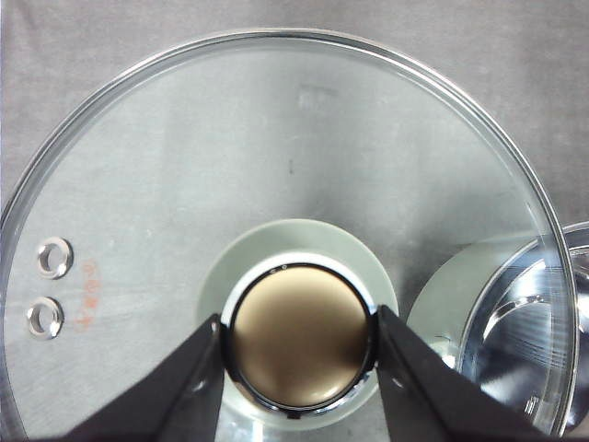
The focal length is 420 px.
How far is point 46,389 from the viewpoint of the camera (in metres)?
0.388

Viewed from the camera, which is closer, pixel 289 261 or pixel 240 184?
pixel 289 261

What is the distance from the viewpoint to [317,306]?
0.375ft

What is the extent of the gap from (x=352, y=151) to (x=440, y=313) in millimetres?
194

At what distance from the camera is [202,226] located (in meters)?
0.424

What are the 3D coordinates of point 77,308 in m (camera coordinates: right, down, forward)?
(-0.219, 0.085, 0.403)

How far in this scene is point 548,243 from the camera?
0.181 m

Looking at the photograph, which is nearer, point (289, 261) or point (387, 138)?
point (289, 261)

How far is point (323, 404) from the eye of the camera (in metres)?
0.113

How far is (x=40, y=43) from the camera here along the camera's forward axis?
1.483 feet

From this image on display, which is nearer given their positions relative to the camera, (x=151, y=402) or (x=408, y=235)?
(x=151, y=402)

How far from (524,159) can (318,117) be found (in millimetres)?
297

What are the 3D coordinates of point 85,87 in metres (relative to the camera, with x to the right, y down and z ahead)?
(-0.234, -0.141, 0.445)

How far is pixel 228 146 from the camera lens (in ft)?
1.446

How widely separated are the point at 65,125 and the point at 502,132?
0.584 feet

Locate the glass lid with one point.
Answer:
[231, 183]

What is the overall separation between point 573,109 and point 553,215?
362 millimetres

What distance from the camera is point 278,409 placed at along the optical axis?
11.2 cm
